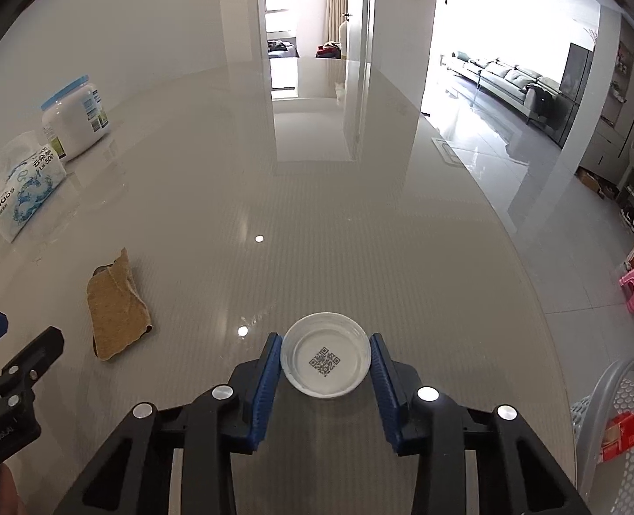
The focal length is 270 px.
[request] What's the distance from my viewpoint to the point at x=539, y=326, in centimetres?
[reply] 13
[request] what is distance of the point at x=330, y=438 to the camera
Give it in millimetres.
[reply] 98
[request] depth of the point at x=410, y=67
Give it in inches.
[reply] 61
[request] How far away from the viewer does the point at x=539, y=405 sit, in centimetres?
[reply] 9
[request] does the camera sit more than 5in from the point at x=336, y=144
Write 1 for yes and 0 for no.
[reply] 1
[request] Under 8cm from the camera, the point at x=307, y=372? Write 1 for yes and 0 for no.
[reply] 0
